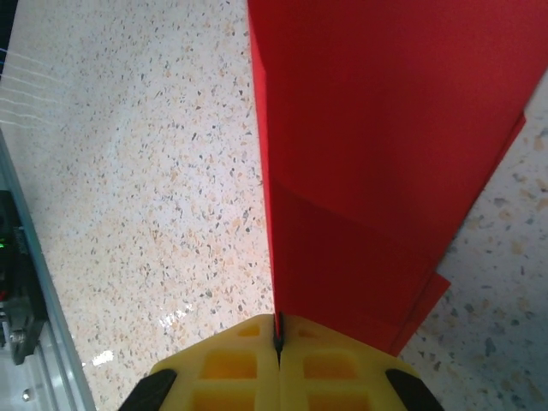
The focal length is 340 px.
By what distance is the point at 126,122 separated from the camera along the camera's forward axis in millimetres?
216

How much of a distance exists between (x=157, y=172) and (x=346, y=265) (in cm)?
12.6

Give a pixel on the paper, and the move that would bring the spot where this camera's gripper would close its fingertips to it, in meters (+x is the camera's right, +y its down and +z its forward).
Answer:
(377,128), offset (0.030, -0.059, 0.011)

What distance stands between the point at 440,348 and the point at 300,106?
0.290 feet

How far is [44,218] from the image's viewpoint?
1.017ft

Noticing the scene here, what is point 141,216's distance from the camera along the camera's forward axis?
0.642 ft

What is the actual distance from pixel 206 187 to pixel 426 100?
101mm

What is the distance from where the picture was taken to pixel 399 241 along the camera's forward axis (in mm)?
99

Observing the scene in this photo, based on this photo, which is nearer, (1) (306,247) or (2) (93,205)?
(1) (306,247)

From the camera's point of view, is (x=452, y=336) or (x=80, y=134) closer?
(x=452, y=336)

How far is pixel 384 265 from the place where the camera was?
0.331 ft

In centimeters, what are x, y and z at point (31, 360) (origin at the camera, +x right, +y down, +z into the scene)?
(-22.2, 13.8, 30.2)

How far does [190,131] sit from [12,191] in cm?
34.3

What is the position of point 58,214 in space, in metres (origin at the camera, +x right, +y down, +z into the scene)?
(-0.186, 0.005, 0.286)

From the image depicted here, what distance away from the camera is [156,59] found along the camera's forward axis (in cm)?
19.8

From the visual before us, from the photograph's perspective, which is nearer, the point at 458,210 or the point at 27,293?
the point at 458,210

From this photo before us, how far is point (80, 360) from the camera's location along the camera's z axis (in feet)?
0.779

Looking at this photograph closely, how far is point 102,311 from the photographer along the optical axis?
0.723ft
